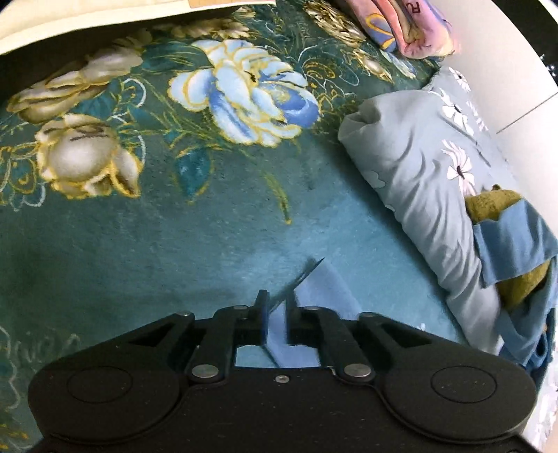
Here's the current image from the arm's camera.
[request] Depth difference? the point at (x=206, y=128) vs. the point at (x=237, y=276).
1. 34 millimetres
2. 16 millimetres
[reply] 1
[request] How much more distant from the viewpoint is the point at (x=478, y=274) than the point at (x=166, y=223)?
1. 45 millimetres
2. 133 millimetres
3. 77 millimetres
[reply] 3
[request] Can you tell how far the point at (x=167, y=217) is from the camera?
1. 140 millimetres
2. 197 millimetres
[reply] 2
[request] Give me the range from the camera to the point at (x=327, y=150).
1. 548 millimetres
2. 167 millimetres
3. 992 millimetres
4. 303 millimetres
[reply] 4
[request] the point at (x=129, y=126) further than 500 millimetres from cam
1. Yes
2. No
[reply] 2
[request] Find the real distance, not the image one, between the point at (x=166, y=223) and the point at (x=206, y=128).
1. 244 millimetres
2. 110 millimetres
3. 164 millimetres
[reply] 2
